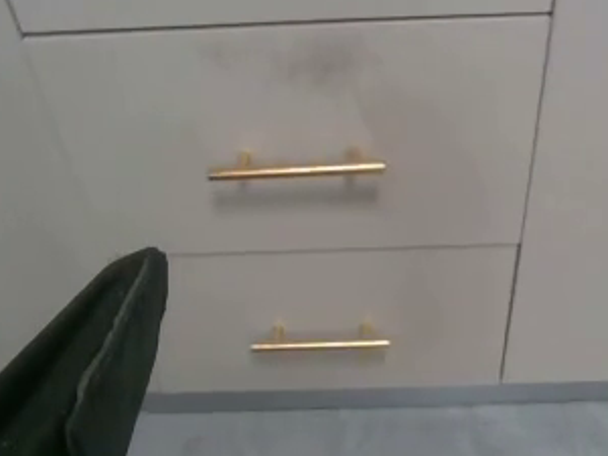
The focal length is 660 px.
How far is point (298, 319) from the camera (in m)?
0.70
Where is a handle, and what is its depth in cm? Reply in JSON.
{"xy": [359, 167], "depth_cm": 55.4}
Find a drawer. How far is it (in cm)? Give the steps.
Location: (412, 90)
Opposite edges: (66, 144), (534, 130)
Apparent size = √((534 − 66)² + (144 − 130)²) = 468 px
Real size ≈ 38.7 cm
Depth = focal length × real size / apparent size = 660 × 38.7 / 468 = 54.6 cm
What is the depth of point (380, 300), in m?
0.68
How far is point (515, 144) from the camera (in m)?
0.55
